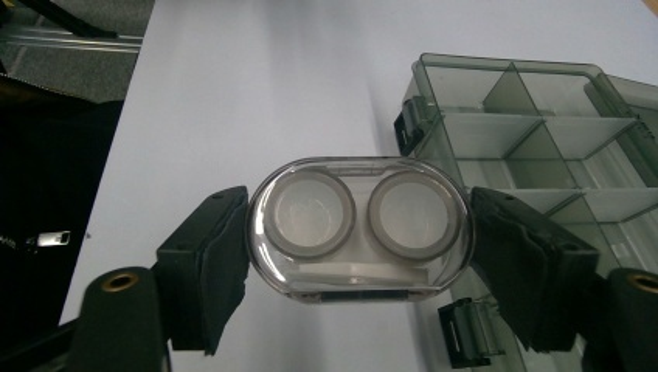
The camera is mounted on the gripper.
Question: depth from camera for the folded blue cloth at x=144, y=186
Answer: No folded blue cloth in view, so I can't say.

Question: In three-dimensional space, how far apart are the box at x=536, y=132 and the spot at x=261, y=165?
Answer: 160 mm

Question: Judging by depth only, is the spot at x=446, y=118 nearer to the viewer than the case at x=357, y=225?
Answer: no

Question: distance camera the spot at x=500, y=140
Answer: 205 mm

